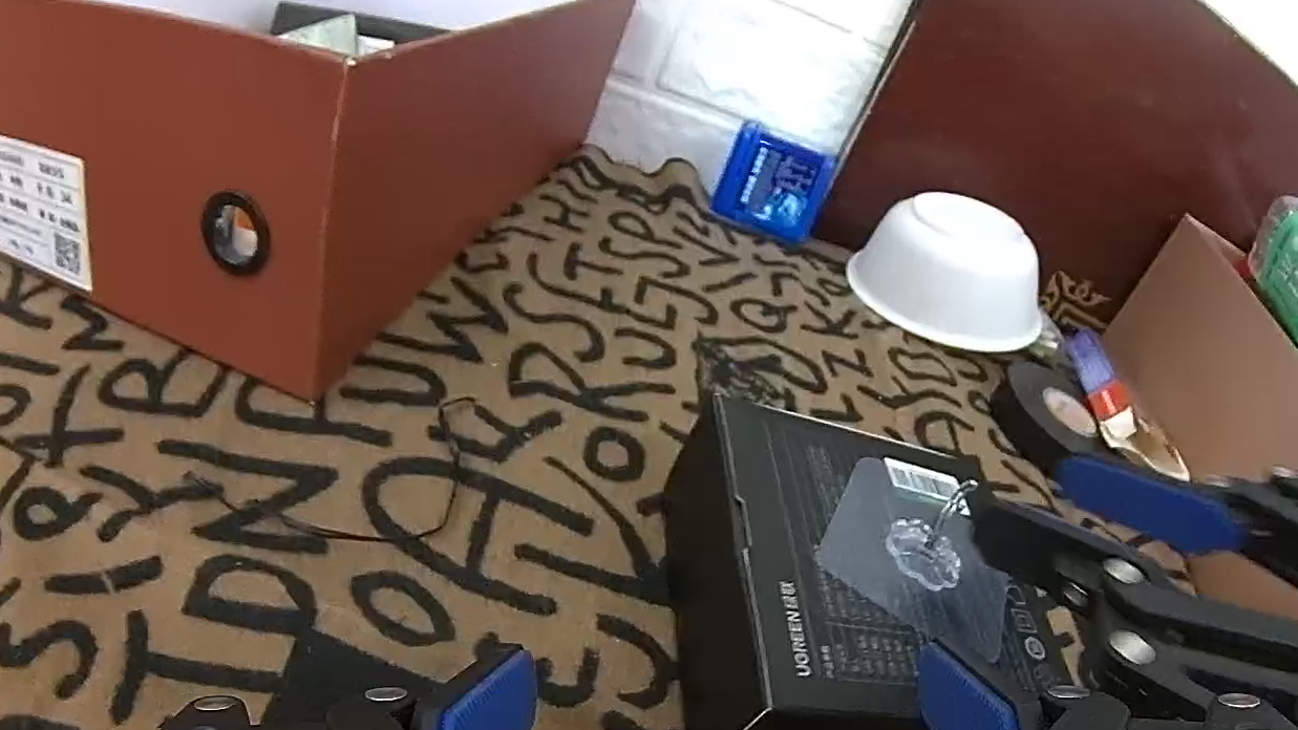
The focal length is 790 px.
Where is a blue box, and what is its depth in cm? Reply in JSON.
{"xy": [774, 183], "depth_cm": 41.1}
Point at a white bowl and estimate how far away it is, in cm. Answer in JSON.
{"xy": [950, 267], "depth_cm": 37.9}
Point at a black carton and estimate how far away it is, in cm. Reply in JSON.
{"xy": [798, 680], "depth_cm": 16.1}
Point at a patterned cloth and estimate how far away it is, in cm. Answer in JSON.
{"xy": [63, 576], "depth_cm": 14.1}
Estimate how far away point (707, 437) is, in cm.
21.5
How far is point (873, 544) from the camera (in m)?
0.192
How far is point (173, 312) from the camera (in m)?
0.197
